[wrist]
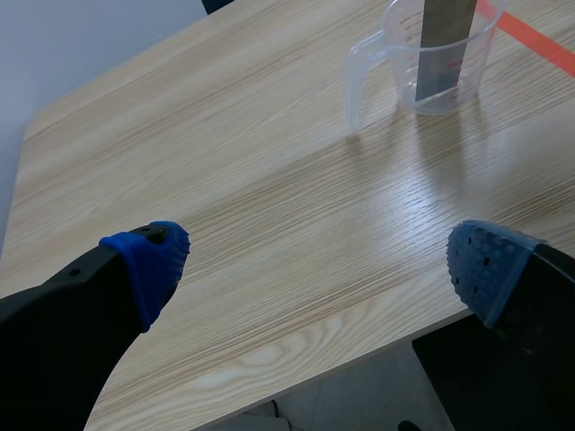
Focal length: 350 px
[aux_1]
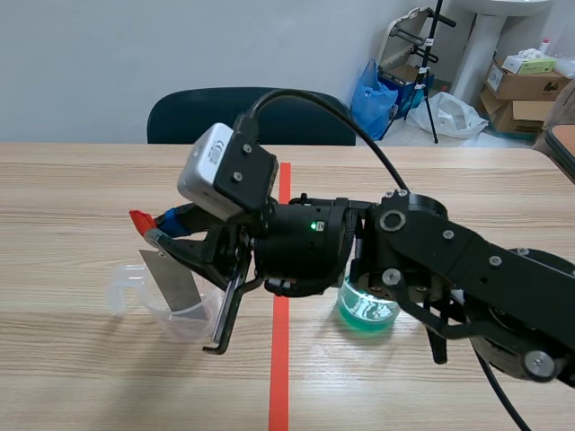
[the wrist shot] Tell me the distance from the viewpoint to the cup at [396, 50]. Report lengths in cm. around 28.2 centimetres
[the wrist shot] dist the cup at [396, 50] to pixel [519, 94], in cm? around 13.1 centimetres
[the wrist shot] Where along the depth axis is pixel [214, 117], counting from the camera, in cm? around 44.8 centimetres
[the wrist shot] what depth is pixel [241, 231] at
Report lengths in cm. around 34.5 centimetres
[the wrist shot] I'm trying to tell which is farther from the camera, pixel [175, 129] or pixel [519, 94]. pixel [175, 129]
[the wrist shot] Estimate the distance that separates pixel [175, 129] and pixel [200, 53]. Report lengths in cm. around 15.8 centimetres
